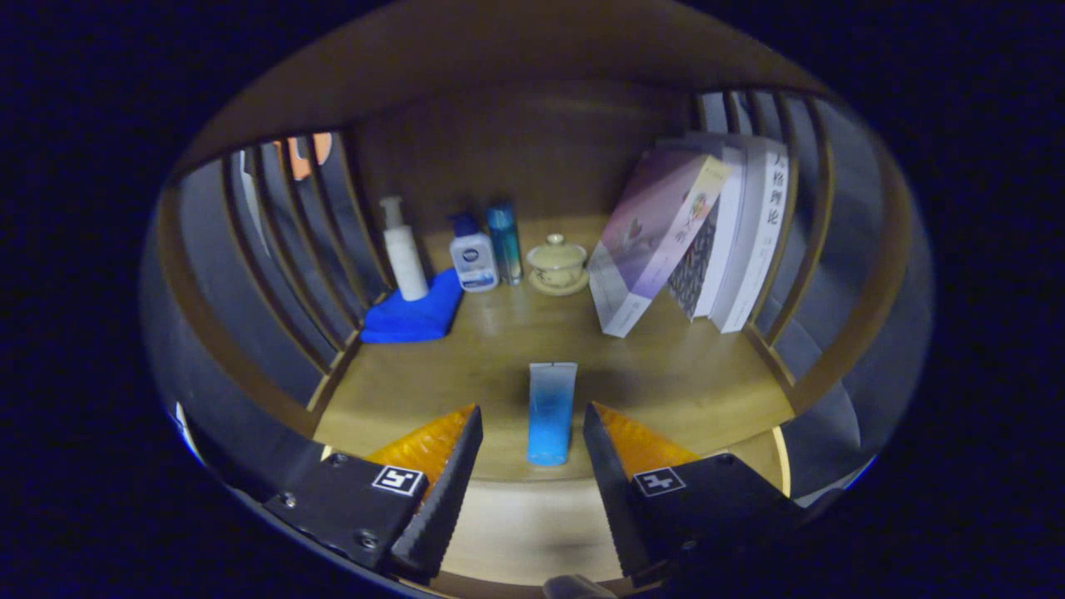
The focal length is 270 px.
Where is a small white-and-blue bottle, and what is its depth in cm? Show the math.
Position in the image: (472, 256)
Opposite edges: (451, 257), (493, 248)
Span in the image = √((493 - 451)² + (257 - 248)²) = 43 px
Real span ≈ 6.1 cm
Depth = focal length · real span / span in the image = 270 · 6.1 / 43 = 38.3 cm
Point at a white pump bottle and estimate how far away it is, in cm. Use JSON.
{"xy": [403, 249], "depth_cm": 34.8}
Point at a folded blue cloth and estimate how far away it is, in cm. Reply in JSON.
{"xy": [414, 316], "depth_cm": 32.8}
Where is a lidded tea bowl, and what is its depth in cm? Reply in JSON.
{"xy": [557, 264], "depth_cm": 34.1}
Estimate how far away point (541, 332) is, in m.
0.321
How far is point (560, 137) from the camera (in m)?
0.292
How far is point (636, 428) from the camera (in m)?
0.111
